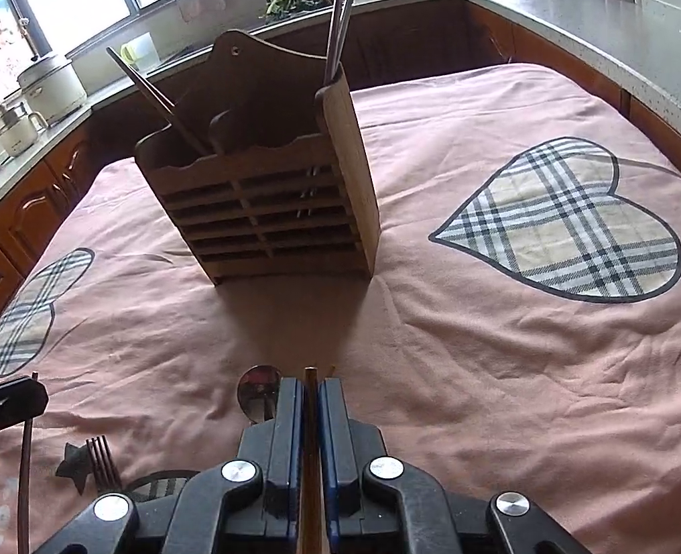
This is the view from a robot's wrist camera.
Q: the depth at the point at 458,22 (centimetres)?
A: 110.7
Q: Kindly provide the distance between the point at 458,22 and the point at 338,187. Measure in centimetres.
A: 120.7
Q: How far apart are the point at 157,17 and the point at 428,322 in real space, point to point (centimetres)?
A: 204.5
Q: How far away does the point at 444,210 sit from the point where this was shot (centimetres)?
A: 33.5
Q: farther from camera: the point at 338,187 or the point at 72,172?
A: point at 72,172
